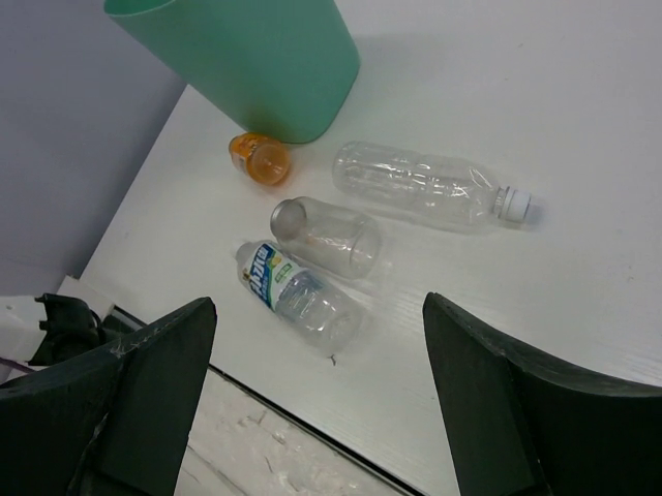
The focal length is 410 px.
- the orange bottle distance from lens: 55.0cm
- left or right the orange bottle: left
